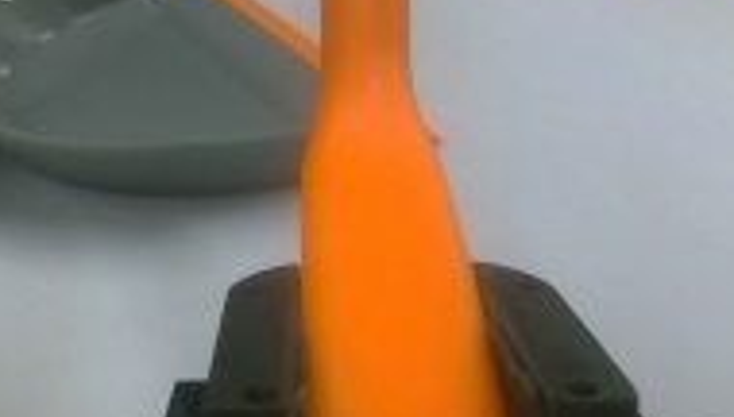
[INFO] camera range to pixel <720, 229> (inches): 10.2
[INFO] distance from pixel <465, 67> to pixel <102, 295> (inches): 6.8
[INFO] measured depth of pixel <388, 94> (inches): 4.2
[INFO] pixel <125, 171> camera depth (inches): 10.0
